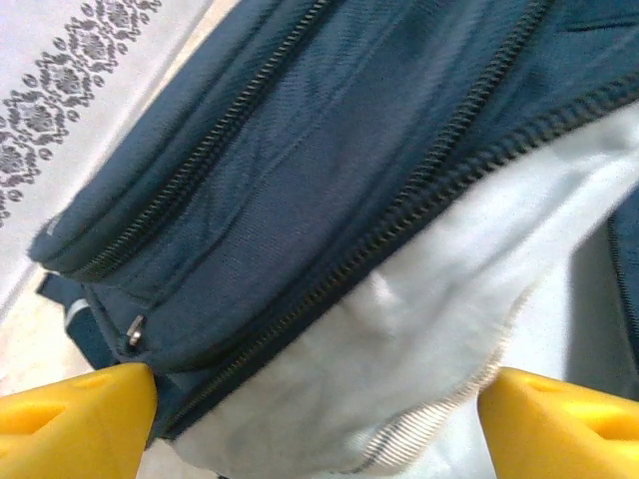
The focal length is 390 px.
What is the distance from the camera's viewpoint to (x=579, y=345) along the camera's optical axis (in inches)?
8.64

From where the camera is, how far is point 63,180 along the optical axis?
48.8cm

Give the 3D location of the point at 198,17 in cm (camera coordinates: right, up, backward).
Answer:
(-17.4, 34.2, -59.1)

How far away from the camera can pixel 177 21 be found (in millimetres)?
586

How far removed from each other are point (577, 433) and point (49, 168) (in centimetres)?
56.1

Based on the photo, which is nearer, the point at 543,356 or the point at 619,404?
the point at 619,404

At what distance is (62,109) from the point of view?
18.69 inches

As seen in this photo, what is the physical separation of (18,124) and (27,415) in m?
0.490

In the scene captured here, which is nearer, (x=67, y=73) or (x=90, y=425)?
(x=90, y=425)

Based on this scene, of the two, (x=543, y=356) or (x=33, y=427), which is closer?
(x=33, y=427)

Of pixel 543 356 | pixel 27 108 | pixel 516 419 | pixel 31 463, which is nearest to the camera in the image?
pixel 31 463

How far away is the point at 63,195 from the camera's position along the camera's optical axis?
1.607ft

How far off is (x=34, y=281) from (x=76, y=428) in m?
0.456

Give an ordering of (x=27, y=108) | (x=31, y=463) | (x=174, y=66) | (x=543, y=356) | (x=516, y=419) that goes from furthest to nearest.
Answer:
(x=174, y=66)
(x=27, y=108)
(x=543, y=356)
(x=516, y=419)
(x=31, y=463)

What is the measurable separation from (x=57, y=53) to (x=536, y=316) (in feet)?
1.843

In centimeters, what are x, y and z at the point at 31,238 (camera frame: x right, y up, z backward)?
(-33.9, 0.6, -46.8)

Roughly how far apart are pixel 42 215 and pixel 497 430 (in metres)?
0.542

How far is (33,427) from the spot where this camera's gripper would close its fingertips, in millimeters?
57

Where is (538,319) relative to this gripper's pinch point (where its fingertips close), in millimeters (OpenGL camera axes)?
(136, -12, -142)

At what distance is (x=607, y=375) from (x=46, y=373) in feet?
1.436

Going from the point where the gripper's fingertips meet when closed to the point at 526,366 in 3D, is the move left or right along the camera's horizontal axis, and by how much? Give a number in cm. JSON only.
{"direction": "right", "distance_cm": 12.5}

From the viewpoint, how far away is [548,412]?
0.069 meters

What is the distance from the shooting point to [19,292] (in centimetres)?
43.4

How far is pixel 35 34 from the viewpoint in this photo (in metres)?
0.439

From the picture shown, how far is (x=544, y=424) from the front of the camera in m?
0.070

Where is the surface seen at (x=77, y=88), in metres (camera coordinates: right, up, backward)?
(-0.294, 0.193, -0.485)

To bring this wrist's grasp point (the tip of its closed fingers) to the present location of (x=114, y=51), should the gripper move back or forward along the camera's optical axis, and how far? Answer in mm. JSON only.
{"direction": "forward", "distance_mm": 423}
